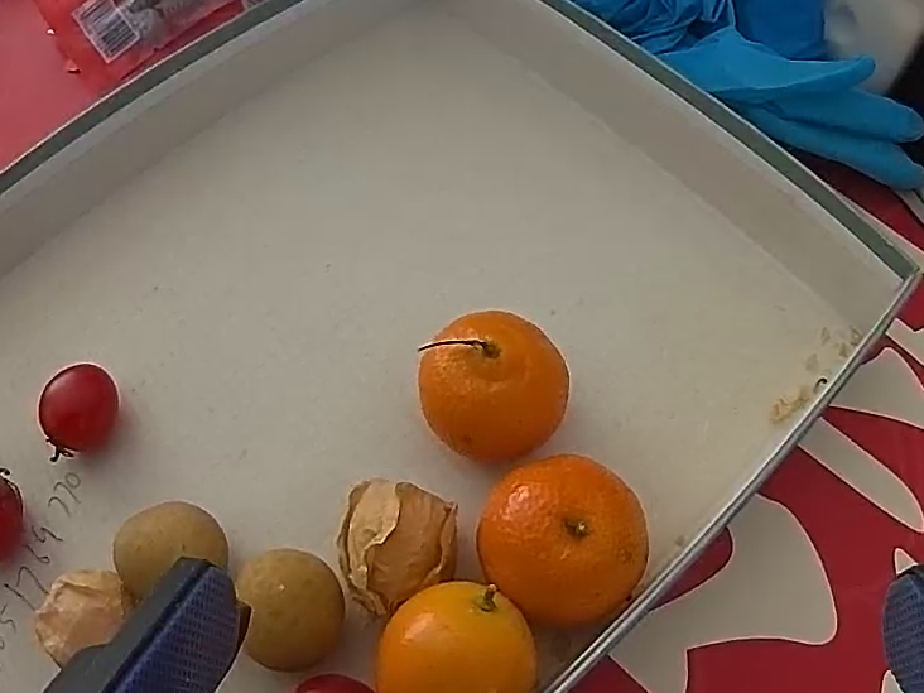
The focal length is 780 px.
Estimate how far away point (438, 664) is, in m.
0.140
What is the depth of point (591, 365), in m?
0.210
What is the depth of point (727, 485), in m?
0.197
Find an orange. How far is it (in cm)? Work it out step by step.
Location: (495, 385)
Opposite edges: (435, 437), (550, 338)
Size in the image = sqrt((550 - 435)^2 + (437 - 338)^2) = 152 px
Real size ≈ 3.5 cm
Depth = focal length * real size / size in the image = 780 * 3.5 / 152 = 18.0 cm
